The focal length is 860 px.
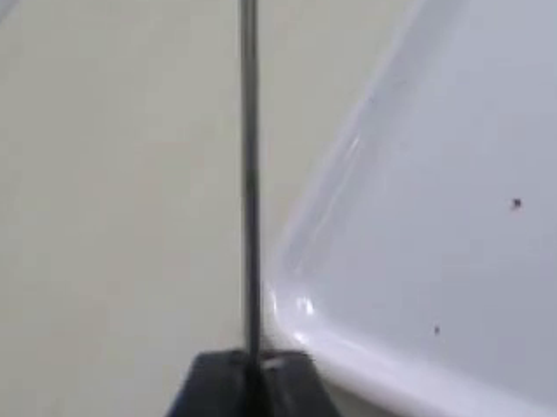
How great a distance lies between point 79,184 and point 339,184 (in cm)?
13.3

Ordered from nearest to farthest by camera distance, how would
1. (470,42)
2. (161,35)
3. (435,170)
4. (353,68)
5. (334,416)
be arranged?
(334,416), (435,170), (470,42), (353,68), (161,35)

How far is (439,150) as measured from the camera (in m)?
0.289

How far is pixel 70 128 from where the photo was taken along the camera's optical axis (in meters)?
0.399

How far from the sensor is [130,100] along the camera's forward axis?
1.274 ft

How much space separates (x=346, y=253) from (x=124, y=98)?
0.156 meters

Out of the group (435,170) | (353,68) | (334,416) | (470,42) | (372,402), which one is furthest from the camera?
(353,68)

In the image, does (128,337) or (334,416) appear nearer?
(334,416)

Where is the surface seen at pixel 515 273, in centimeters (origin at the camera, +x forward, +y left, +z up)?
(25.4, -6.9, -1.9)

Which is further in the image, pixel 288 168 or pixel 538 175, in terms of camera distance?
pixel 288 168

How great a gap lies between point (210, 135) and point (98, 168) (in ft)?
0.188

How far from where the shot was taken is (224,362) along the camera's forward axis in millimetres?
112

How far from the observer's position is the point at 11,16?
0.482m

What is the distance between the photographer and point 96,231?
0.352 m

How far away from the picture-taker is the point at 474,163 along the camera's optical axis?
0.280 m

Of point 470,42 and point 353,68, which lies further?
point 353,68

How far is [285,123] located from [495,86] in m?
0.082

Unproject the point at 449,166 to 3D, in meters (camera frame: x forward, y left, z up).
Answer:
(0.284, -0.056, 0.014)

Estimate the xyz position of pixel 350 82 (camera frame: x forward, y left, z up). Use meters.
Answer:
(0.329, -0.027, 0.048)

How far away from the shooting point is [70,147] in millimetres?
391

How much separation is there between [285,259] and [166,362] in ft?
0.185

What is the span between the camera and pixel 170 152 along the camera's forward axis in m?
0.356

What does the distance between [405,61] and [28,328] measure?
18.0 cm
